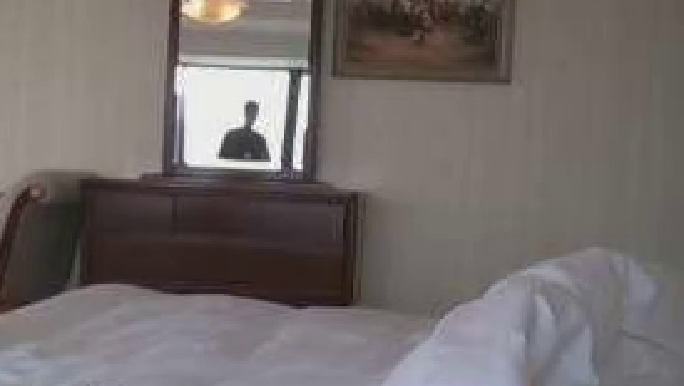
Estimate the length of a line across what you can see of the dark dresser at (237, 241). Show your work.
True size ≈ 112.6 cm
Edge pixels: (83, 235), (357, 246)
Size in pixels = √((357 - 83)² + (246 - 235)²) = 274 px
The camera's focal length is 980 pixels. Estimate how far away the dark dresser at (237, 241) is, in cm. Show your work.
Depth = focal length · true size / size in pixels = 980 · 112.6 / 274 = 402.7 cm
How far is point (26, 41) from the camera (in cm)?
450.7
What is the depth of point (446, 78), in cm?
434.3
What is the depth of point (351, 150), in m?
4.396
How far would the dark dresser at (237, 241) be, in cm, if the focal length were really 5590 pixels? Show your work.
Depth = focal length · true size / size in pixels = 5590 · 112.6 / 274 = 2297.2 cm
